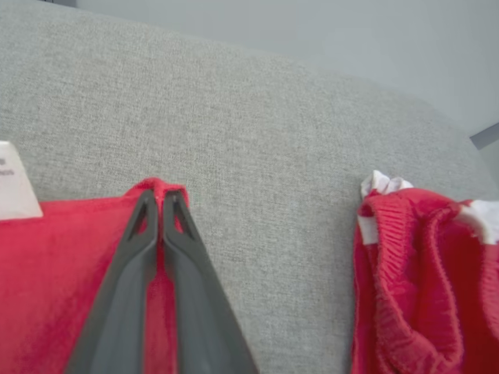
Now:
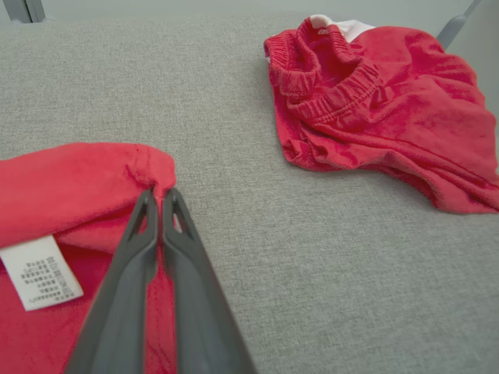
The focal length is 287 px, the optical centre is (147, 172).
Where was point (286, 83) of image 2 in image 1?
[398, 342]
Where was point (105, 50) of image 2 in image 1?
[117, 118]
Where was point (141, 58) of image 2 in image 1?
[170, 156]
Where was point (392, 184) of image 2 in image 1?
out of view
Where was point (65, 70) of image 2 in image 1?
[40, 155]
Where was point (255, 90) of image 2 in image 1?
[330, 277]
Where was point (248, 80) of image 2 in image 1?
[323, 251]
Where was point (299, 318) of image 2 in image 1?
out of view
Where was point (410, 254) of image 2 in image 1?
out of view
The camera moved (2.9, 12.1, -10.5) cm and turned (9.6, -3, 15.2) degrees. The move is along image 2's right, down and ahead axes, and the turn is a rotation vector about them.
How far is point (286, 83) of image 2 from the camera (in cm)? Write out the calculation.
In image 1: (398, 342)
Lens distortion: too large to triangulate
Depth by eye ~ 20.1 cm
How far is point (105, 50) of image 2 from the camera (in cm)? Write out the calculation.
In image 1: (117, 118)
Lens distortion: small
Corrected for the turn = (117, 118) rotated by (-9.6, 3, -15.2) degrees = (126, 174)
Parallax in y = 174 - 50 = 124 px
Pixels from centre = 174 - 172 = 2 px
Depth = (focal length * move down - pixels from centre * move ahead) / parallax = (287 * 12.1 - 2 * (-10.5)) / 124 = (3472.7 - (-21)) / 124 = 3493.7 / 124 = 28.2 cm
